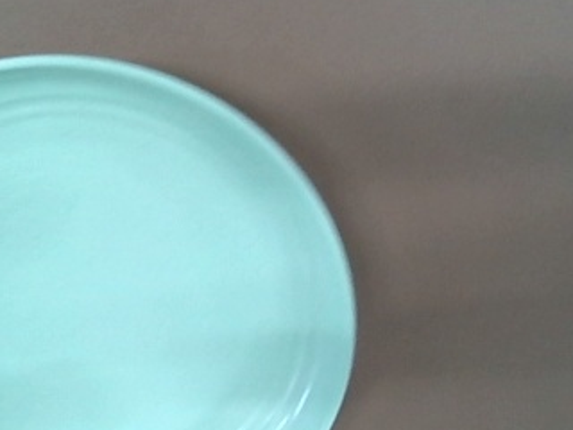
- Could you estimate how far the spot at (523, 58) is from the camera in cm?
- 25 cm
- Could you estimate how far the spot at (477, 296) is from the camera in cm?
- 28 cm
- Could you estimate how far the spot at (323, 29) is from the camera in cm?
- 24 cm
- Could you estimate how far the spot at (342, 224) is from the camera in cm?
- 26 cm
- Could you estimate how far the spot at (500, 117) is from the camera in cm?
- 26 cm
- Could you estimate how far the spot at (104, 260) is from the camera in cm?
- 25 cm
